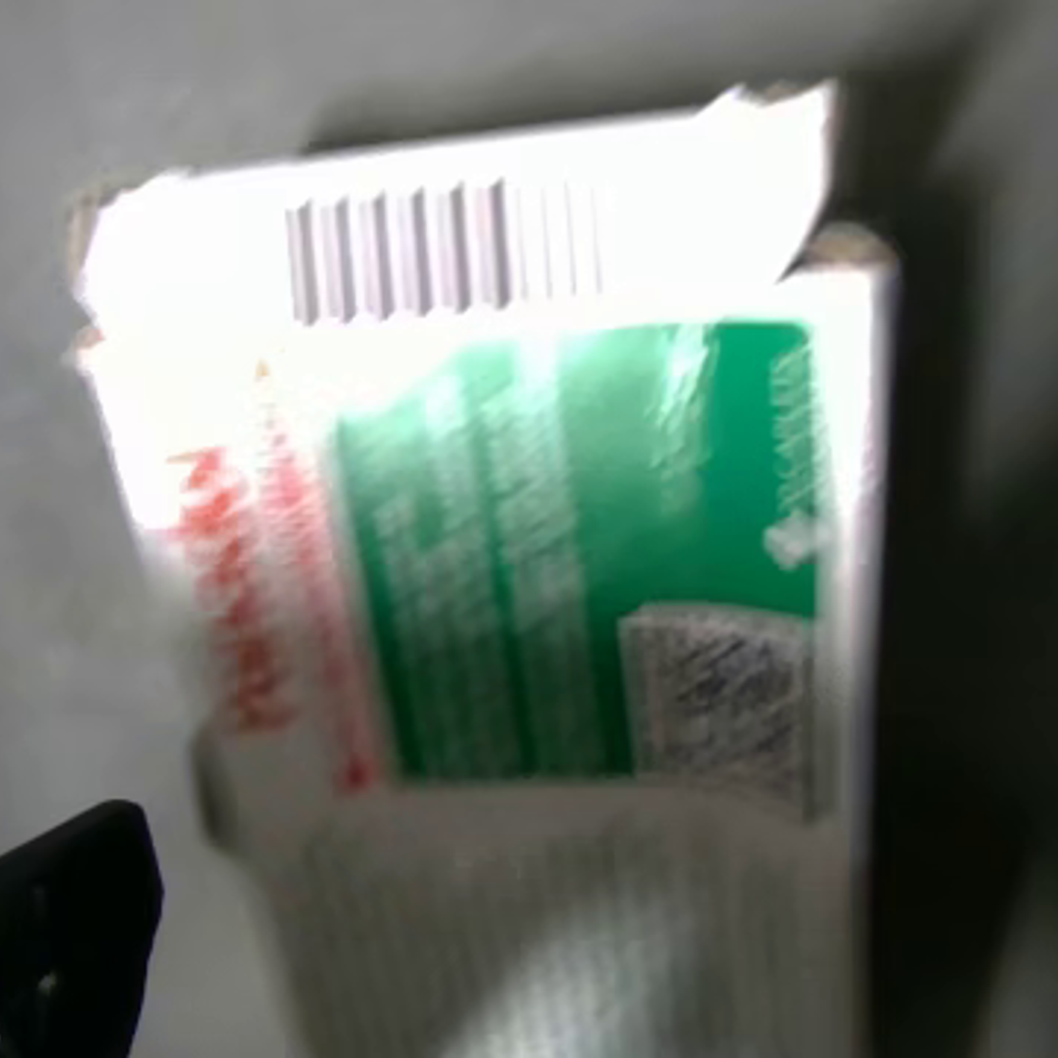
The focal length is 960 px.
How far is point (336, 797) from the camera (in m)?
0.072
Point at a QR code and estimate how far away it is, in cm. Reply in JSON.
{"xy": [715, 659], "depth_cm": 6.4}
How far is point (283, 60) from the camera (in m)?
0.073
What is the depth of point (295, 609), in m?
0.066
